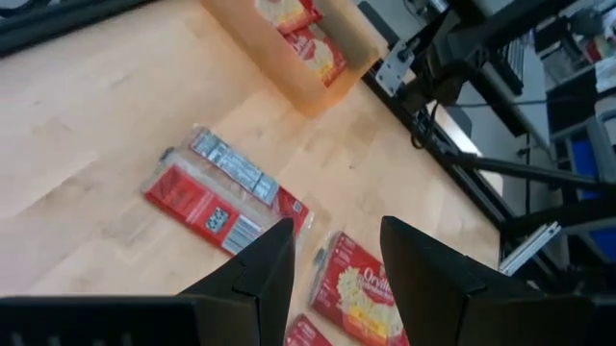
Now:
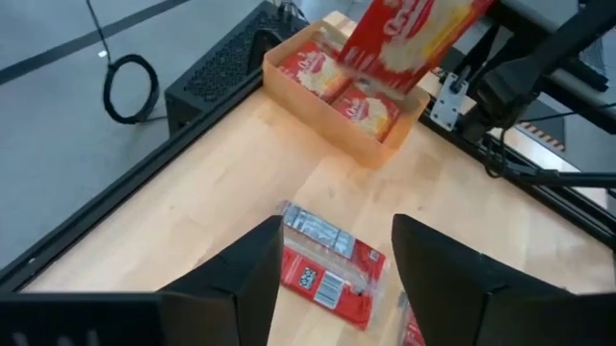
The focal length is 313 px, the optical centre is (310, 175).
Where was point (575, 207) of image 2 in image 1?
[480, 190]
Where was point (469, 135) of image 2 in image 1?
[408, 105]
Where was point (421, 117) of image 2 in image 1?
[365, 76]
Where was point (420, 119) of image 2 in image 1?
[363, 77]
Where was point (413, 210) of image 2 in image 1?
[345, 168]
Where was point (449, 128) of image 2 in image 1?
[391, 93]
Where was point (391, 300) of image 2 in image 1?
[308, 254]
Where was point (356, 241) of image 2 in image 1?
[280, 188]
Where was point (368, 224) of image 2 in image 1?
[295, 173]
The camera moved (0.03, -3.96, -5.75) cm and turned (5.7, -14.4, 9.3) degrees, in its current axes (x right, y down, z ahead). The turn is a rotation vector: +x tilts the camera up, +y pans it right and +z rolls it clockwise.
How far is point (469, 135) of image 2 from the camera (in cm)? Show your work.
Same point in image 1: (408, 105)
Lens distortion: small
With the camera's turn undone = (408, 105) rotated by (-5.7, 14.4, -9.3) degrees = (488, 108)
Parallax in y = 108 - 135 = -27 px
Pixels from centre = 108 - 175 = -67 px
Depth = (focal length · move down - pixels from centre · move ahead) / parallax = (313 · (-3.96) - (-67) · (-5.75)) / (-27) = (-1239.48 - 385.25) / (-27) = -1624.73 / (-27) = 60.2 cm
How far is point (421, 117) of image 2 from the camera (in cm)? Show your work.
Same point in image 1: (365, 76)
Lens distortion: small
With the camera's turn undone = (365, 76) rotated by (-5.7, 14.4, -9.3) degrees = (433, 89)
Parallax in y = 89 - 117 = -28 px
Pixels from centre = 89 - 175 = -86 px
Depth = (focal length · move down - pixels from centre · move ahead) / parallax = (313 · (-3.96) - (-86) · (-5.75)) / (-28) = (-1239.48 - 494.5) / (-28) = -1733.98 / (-28) = 61.9 cm
